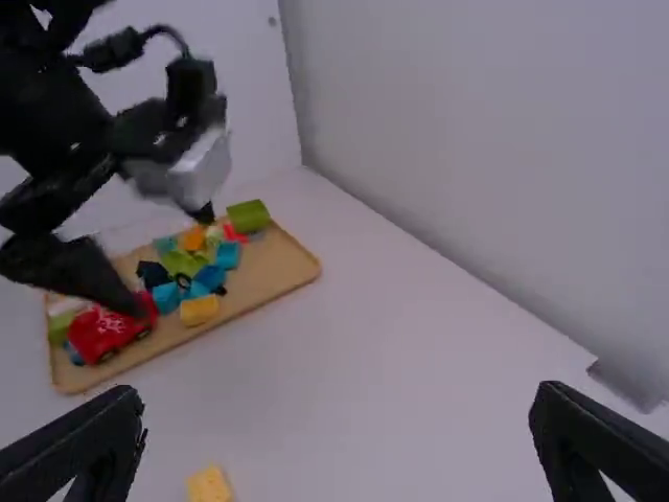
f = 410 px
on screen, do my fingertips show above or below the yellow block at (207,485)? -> above
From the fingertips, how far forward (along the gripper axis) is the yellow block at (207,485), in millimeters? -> approximately 175 mm
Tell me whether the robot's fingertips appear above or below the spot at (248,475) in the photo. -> above
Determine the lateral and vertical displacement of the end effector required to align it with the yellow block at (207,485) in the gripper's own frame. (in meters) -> left 0.120 m and down 0.283 m
